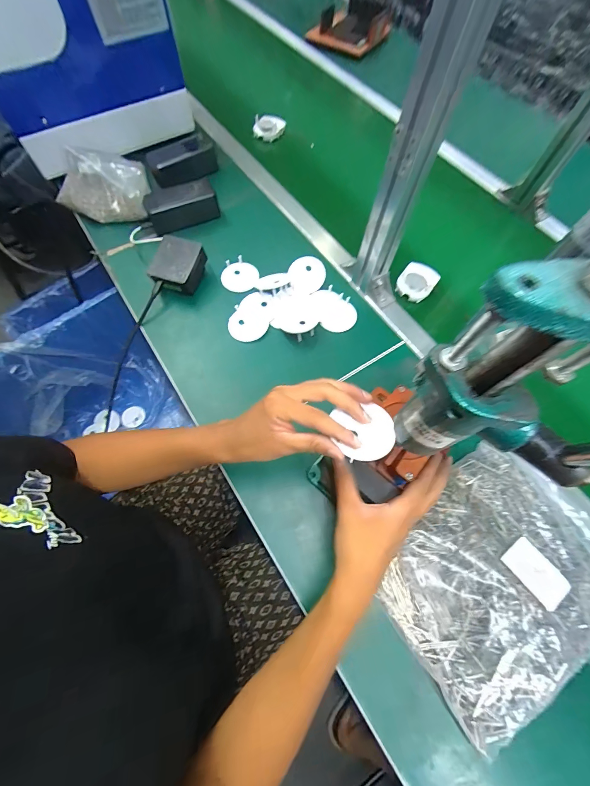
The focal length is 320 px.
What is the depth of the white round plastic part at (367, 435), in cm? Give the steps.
Endpoints: (329, 417), (391, 417)
Physical size ~ 5.8 cm
Apparent size = 391 - 329 = 62 px
Distance from the camera = focal length * physical size / apparent size = 320 * 5.8 / 62 = 29.9 cm
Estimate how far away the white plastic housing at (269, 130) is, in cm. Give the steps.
Endpoints: (252, 128), (285, 128)
Physical size ~ 7.5 cm
Apparent size = 285 - 252 = 33 px
Distance from the camera = focal length * physical size / apparent size = 320 * 7.5 / 33 = 72.7 cm
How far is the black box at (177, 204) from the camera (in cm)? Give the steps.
Endpoints: (147, 214), (215, 193)
Physical size ~ 13.2 cm
Apparent size = sqrt((215 - 147)**2 + (214 - 193)**2) = 71 px
Distance from the camera = focal length * physical size / apparent size = 320 * 13.2 / 71 = 59.5 cm
